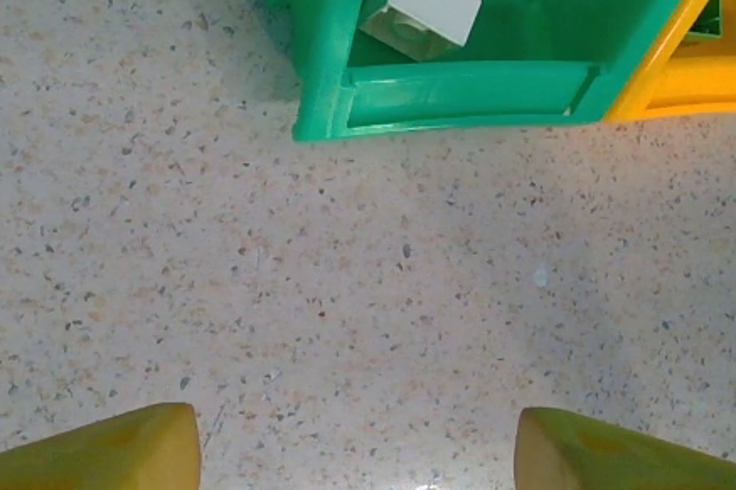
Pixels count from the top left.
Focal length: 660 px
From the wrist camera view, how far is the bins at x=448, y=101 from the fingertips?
145 millimeters
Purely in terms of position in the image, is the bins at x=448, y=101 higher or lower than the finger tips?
higher
